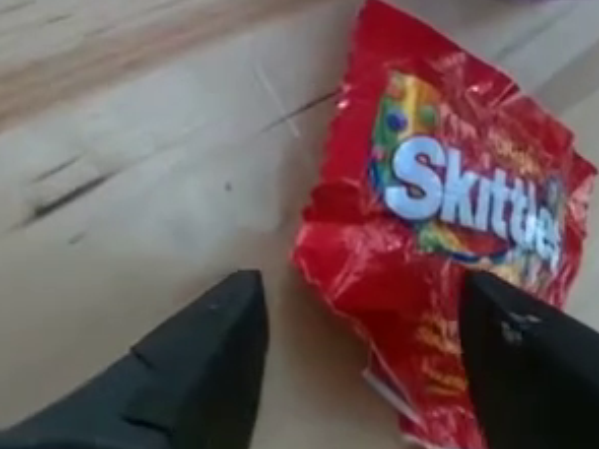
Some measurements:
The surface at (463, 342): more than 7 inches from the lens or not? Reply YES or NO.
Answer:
NO.
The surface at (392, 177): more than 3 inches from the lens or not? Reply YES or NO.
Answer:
YES.
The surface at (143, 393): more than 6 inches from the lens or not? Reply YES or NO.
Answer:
NO.
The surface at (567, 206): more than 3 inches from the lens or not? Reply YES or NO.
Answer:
YES.
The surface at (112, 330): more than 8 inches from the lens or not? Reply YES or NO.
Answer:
NO.
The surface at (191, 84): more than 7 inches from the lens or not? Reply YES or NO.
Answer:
NO.
